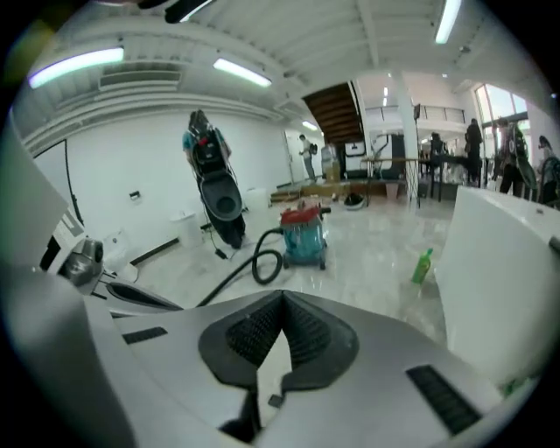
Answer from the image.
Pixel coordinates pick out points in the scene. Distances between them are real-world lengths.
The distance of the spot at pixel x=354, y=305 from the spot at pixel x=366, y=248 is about 1.9 ft.
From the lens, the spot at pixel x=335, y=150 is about 11.3 ft away.
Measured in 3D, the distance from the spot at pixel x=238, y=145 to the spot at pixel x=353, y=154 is 10.1 ft.
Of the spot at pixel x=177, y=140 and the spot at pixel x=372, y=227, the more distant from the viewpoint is the spot at pixel x=177, y=140.
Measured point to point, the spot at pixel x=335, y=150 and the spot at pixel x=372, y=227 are 10.3 ft apart.
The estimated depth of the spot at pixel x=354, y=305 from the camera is 2.0 ft.
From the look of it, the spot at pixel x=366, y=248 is 3.4 ft from the camera.
